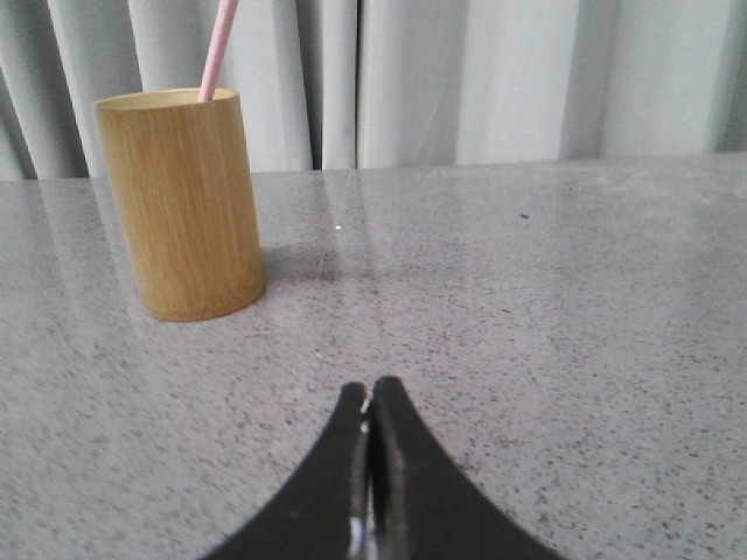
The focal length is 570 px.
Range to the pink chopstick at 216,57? ~30.1 cm
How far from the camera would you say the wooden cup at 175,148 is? ~30.9 cm
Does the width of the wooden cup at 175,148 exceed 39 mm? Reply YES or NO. YES
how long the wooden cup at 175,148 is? ~14.6 cm
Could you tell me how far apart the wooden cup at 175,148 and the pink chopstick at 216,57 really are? ~5.2 cm
